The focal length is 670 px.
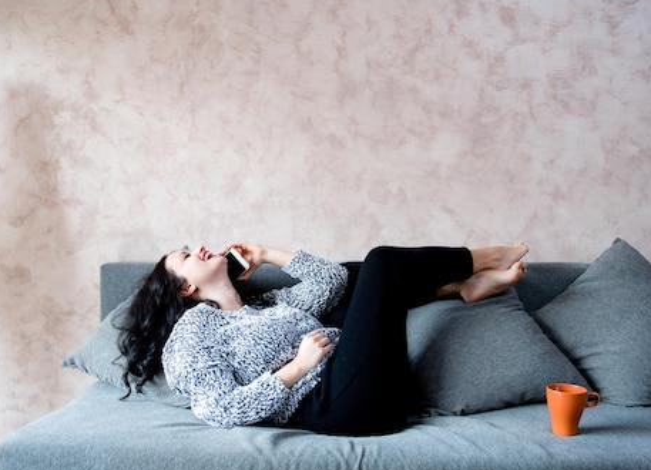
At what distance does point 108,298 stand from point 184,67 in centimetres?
95

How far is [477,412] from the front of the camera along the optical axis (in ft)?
6.54

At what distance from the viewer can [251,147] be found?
2.65 m

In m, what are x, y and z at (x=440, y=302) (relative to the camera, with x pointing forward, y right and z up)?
(2.25, 0.38, -0.23)

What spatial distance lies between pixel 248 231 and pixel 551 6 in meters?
1.45

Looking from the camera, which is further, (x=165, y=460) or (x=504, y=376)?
(x=504, y=376)

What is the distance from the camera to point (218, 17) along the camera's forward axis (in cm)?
265

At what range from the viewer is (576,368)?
2164 mm

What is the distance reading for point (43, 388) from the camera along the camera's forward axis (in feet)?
8.71

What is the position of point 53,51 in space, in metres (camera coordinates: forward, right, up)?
(2.63, -1.08, 0.73)

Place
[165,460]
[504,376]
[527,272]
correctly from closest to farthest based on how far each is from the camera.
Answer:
[165,460]
[504,376]
[527,272]

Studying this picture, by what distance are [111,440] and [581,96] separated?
2.12 m

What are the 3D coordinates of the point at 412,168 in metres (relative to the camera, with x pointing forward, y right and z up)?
(2.66, 0.34, 0.26)

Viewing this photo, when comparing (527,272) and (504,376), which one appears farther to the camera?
(527,272)

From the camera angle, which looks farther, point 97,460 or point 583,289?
point 583,289

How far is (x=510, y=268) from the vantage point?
2268mm

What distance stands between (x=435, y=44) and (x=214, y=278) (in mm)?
1289

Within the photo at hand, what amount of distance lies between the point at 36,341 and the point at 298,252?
1194mm

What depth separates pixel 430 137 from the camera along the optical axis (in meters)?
2.67

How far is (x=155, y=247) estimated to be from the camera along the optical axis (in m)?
2.64

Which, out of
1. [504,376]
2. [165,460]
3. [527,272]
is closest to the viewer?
[165,460]

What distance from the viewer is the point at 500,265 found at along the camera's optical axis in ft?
7.53

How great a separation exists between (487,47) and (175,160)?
50.7 inches
